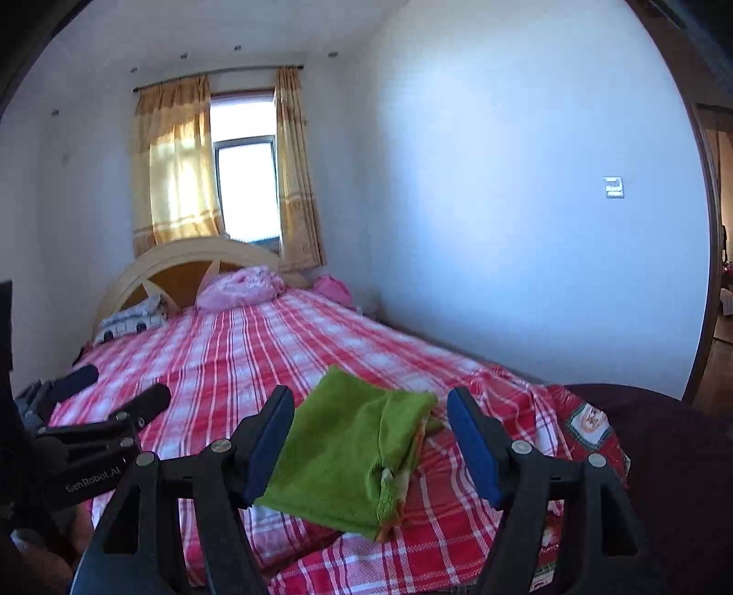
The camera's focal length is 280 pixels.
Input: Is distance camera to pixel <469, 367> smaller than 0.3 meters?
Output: no
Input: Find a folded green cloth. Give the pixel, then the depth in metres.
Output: <353, 462>, 0.31 meters
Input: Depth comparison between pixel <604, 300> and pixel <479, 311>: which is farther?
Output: pixel <479, 311>
